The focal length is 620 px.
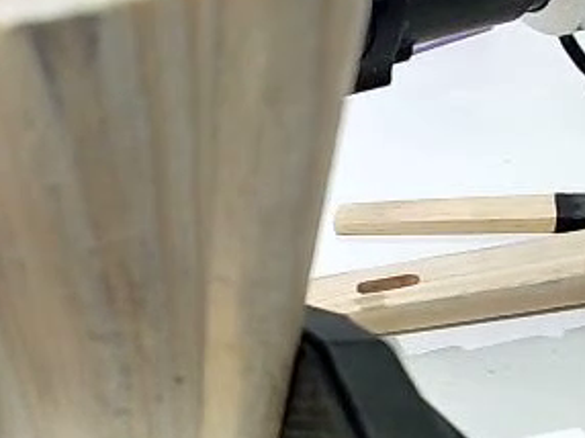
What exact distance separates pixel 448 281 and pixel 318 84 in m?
0.281

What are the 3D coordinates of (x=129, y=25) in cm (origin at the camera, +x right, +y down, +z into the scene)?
(-1.4, -1.6, 5.4)

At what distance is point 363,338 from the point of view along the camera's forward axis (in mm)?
75

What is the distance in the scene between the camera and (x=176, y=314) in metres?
0.066

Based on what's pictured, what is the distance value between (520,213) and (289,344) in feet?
1.110

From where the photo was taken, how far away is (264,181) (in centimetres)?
6.2

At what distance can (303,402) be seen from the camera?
7.5 centimetres

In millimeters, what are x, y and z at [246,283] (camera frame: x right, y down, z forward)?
(-5, 7, 66)

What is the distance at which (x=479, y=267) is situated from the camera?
33.3 centimetres

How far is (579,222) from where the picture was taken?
376 mm

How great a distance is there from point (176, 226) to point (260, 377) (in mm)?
24

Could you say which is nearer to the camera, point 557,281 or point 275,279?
point 275,279

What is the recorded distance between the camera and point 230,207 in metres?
0.062

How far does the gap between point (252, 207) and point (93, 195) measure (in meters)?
0.016

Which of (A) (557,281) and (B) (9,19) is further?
(A) (557,281)

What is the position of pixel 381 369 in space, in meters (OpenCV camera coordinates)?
(0.010, 0.017, 0.071)

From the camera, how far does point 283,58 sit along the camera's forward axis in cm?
5.9

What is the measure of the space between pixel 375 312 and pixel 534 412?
0.275 ft

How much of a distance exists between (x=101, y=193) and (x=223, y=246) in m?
0.014

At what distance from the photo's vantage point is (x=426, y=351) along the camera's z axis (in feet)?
1.037
